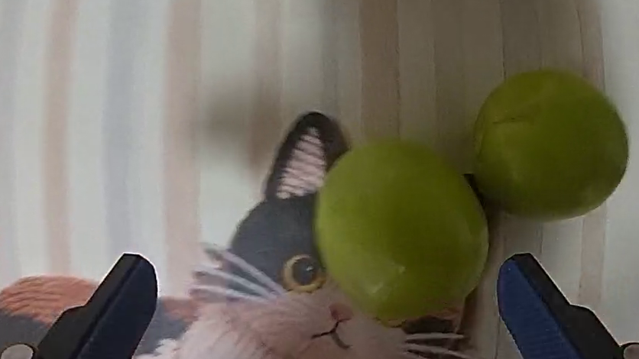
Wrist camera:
- Looking at the green fruit located at (399,226), how wide is it?
- Roughly 5.3 cm
- Give the depth of the green fruit located at (399,226) relative to the camera.
- Roughly 13.4 cm
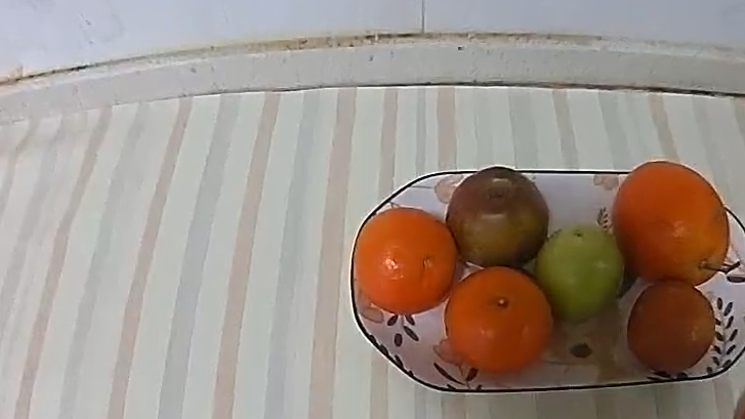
- Looking at the green apple located at (578,262), how wide is it?
- Roughly 5.0 cm
- Give the depth of the green apple located at (578,262) relative to the camera.
- Roughly 36.0 cm
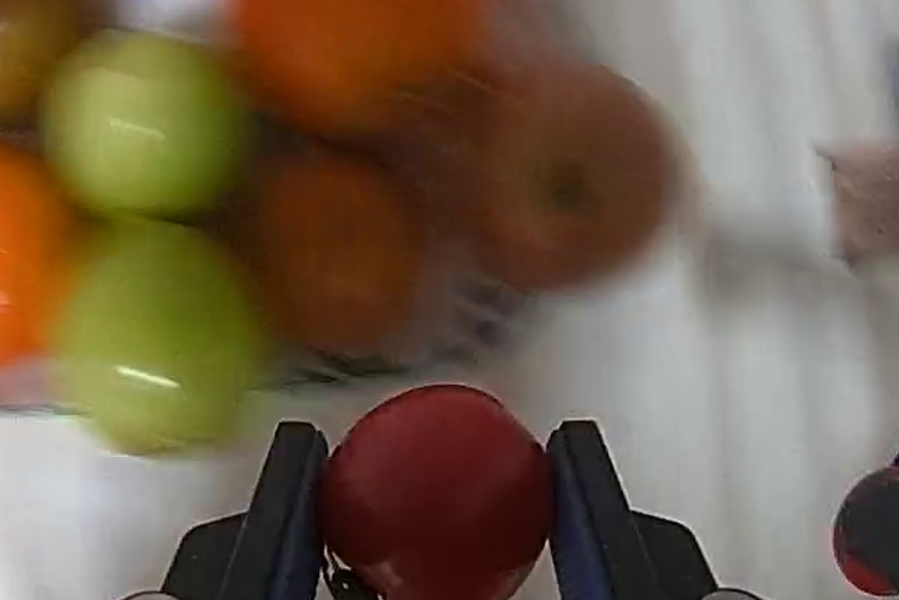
- Looking at the red fruit located at (435,493), how wide is it?
- Roughly 3.0 cm
- Give the depth of the smaller green apple located at (146,114) relative to the camera.
- Roughly 21.4 cm
